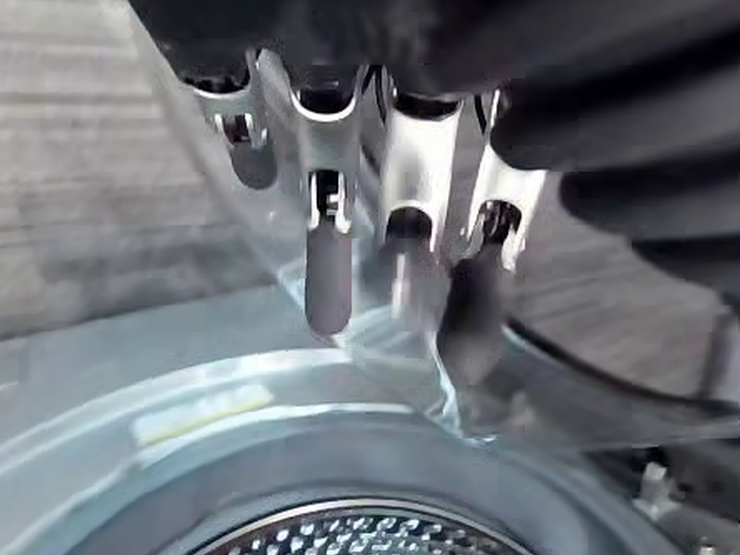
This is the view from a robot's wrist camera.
In this image, is pixel (532, 194) over 5 centimeters away from the camera?
yes
In this image, is pixel (34, 179) over 30 centimeters away from the camera?
yes
In this image, is pixel (65, 24) over 96 centimeters away from the camera?
no
In this image, is pixel (422, 122) over 20 centimeters away from the camera?
no
In this image, is pixel (79, 74) over 20 centimeters away from the camera?
yes
